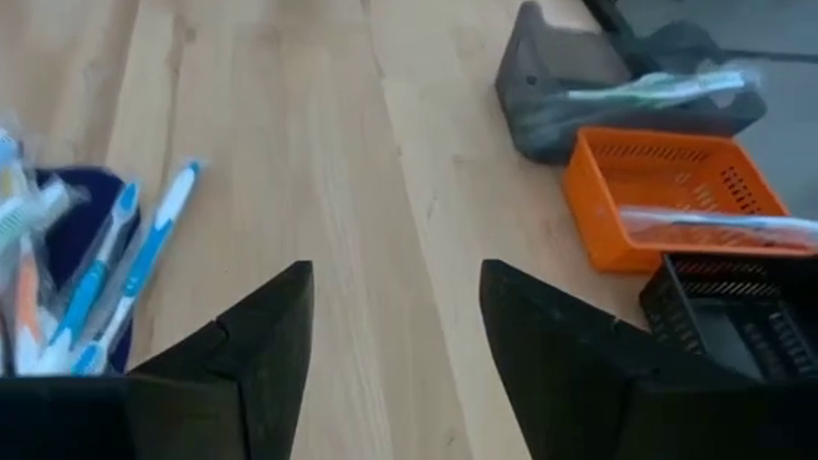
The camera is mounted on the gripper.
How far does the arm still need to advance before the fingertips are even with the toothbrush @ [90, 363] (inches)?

4.3 inches.

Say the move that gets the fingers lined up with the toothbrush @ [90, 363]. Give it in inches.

5.9 inches left and 4.6 inches down.

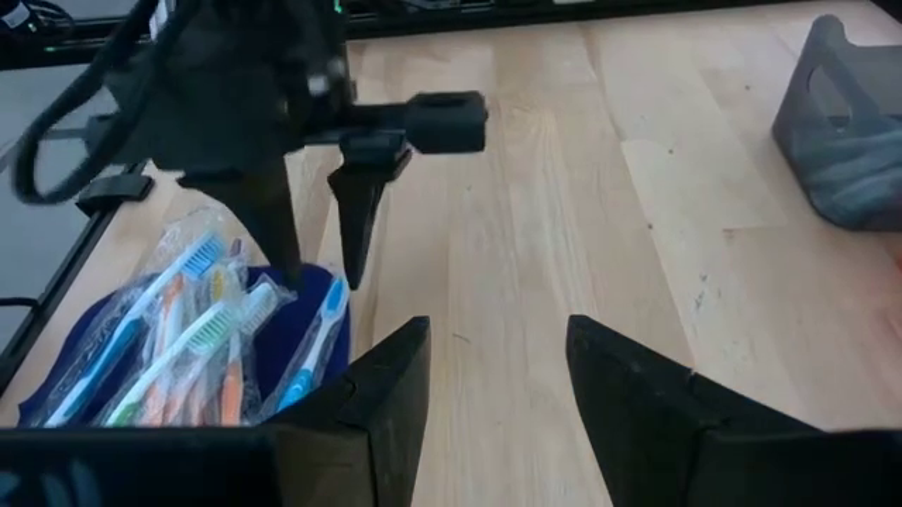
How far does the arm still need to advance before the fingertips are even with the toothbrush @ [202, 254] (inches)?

6.0 inches.

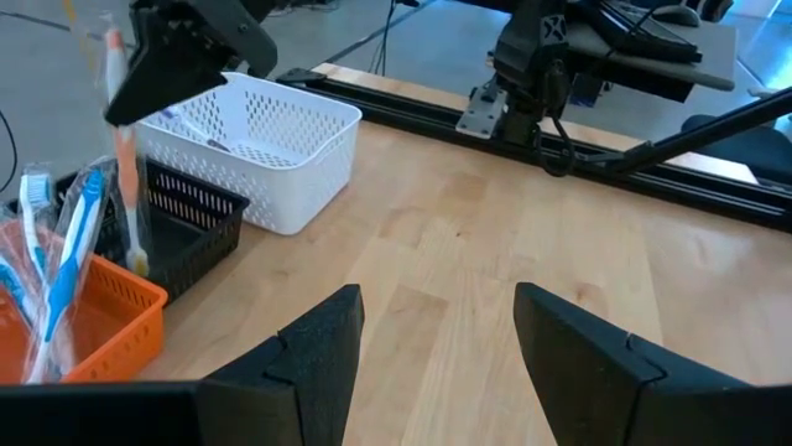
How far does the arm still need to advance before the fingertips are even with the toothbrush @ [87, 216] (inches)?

6.3 inches.

